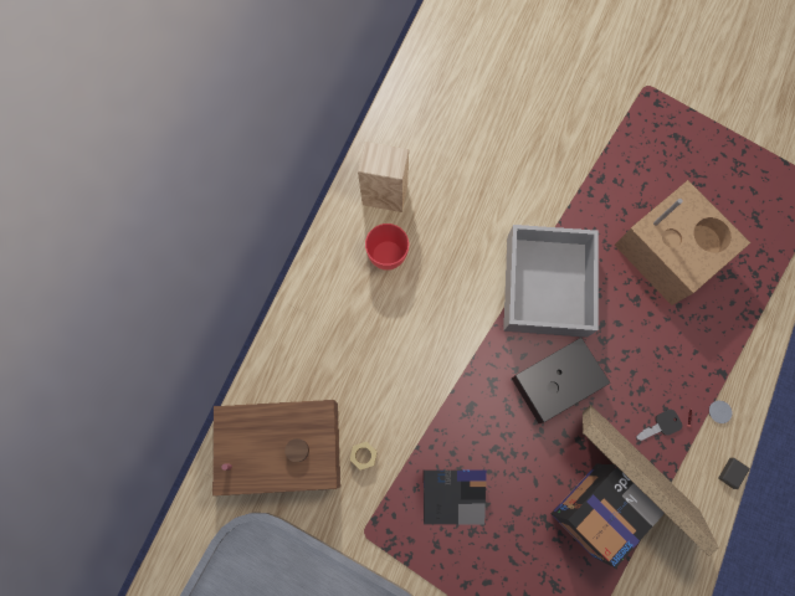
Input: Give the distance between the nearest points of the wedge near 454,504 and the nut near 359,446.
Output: 5.1 cm
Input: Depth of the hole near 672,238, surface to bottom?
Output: 0.4 cm
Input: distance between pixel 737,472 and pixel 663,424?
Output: 8.5 cm
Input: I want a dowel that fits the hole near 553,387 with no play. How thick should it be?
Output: 1.3 cm
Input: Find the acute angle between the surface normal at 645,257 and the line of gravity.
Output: 90 deg
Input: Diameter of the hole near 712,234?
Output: 4.0 cm
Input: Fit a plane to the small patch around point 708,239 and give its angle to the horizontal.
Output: 0 deg
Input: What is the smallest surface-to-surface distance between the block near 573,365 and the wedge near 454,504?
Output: 7.8 cm
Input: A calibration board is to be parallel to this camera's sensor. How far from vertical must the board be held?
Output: 76 deg
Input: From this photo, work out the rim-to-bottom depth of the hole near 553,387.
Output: 0.5 cm
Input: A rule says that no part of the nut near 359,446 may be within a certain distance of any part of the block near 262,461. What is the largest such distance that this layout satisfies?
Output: 1.1 cm
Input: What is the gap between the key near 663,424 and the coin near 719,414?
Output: 3.3 cm
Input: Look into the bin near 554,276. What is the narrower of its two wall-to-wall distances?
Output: 8.4 cm
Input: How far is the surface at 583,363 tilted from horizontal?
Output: 0 deg
